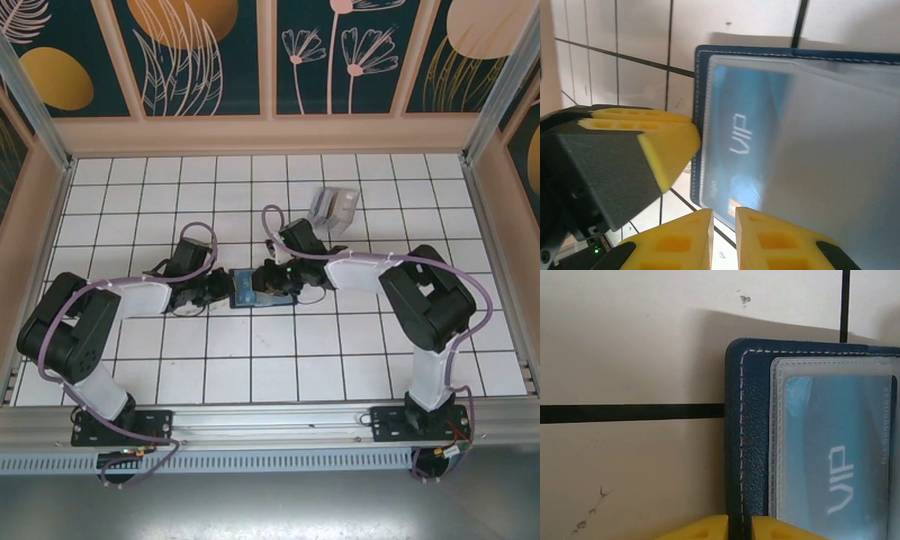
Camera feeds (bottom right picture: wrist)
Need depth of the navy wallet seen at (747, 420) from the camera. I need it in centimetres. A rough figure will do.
about 9 cm
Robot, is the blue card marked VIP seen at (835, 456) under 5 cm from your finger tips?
yes
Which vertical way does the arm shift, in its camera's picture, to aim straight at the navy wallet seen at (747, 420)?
up
